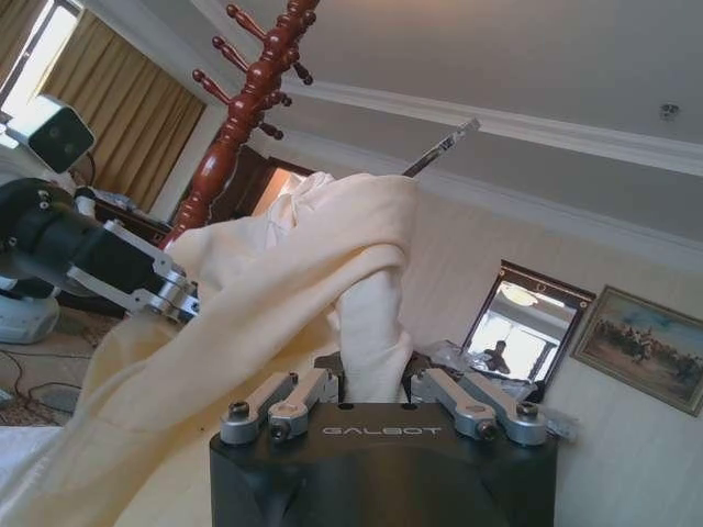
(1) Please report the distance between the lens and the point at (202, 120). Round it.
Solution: roughly 521 centimetres
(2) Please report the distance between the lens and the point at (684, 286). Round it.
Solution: roughly 302 centimetres
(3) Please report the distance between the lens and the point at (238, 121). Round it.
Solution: roughly 103 centimetres
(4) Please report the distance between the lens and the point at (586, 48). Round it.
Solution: roughly 205 centimetres
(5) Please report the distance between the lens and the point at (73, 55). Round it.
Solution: roughly 432 centimetres
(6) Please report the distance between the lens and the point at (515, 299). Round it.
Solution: roughly 351 centimetres
